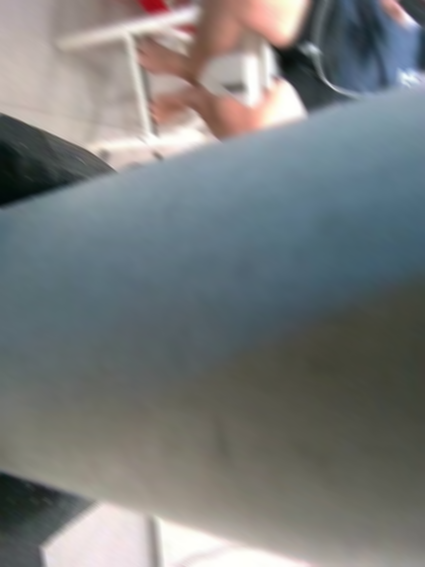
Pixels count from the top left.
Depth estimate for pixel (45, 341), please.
approx. 2.5 inches
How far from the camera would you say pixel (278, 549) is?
approx. 2.4 inches
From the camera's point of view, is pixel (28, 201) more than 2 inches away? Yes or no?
yes
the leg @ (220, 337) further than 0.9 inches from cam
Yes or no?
yes
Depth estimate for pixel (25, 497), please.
approx. 2.6 inches
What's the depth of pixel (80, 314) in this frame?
approx. 2.4 inches
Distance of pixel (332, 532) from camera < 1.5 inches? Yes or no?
no
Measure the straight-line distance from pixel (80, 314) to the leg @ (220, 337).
approx. 1.0 inches
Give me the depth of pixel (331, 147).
approx. 2.3 inches
